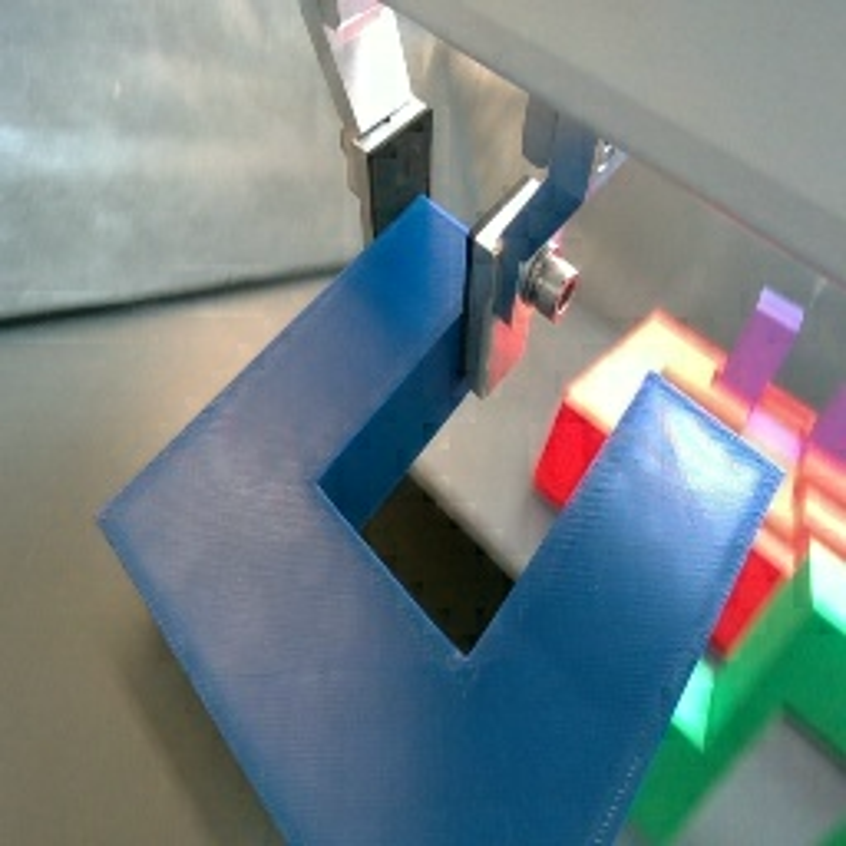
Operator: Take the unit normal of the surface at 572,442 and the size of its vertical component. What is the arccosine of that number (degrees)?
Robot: 89 degrees
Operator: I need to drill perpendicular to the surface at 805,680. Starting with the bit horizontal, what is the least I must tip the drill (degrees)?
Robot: 1 degree
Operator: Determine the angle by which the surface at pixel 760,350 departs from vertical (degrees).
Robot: 0 degrees
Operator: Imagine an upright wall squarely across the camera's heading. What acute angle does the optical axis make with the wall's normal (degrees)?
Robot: 31 degrees
